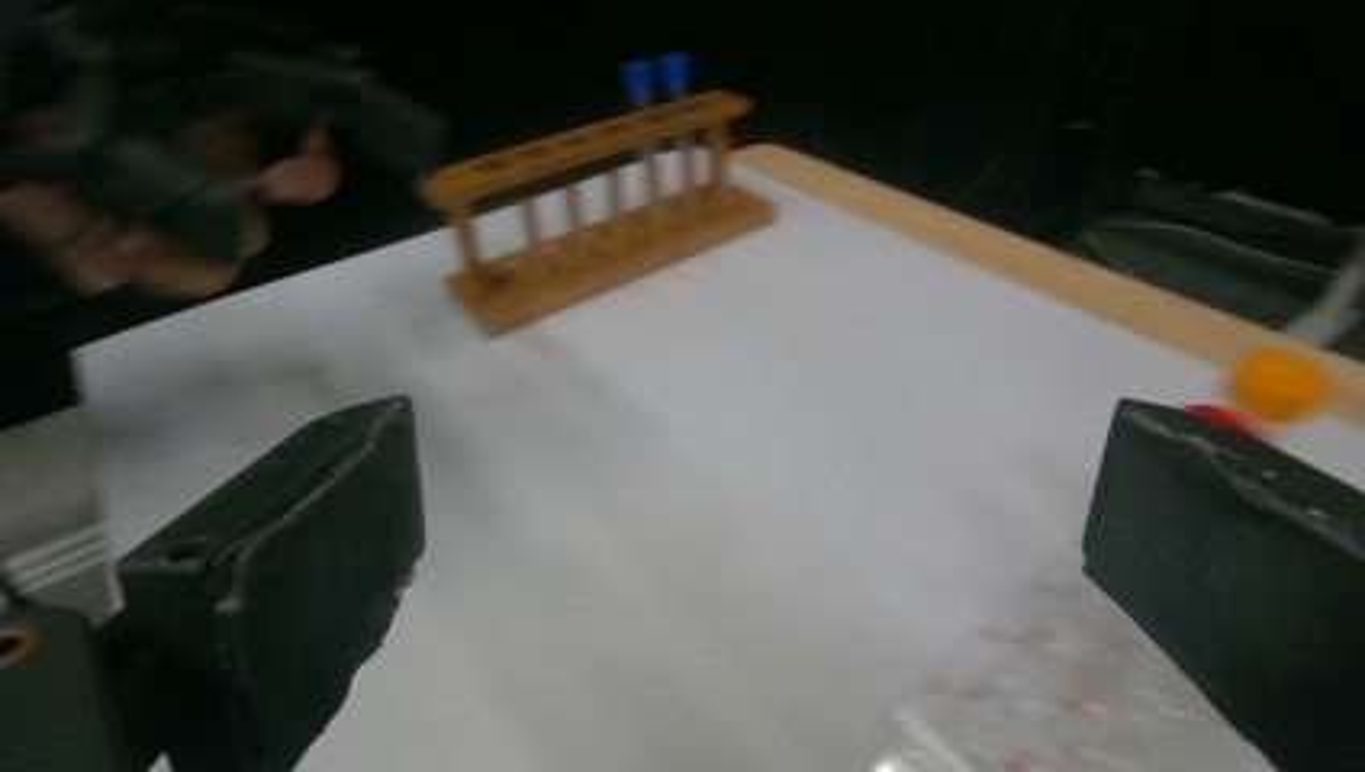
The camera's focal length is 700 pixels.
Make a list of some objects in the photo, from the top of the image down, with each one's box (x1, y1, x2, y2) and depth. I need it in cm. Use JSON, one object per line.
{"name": "blue capped test tube", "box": [657, 51, 695, 190], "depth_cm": 46.8}
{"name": "wooden test tube rack", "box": [419, 90, 773, 335], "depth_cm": 44.6}
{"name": "orange ball", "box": [1230, 351, 1330, 421], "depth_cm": 18.8}
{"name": "clear plastic bag", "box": [876, 576, 1272, 772], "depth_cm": 17.8}

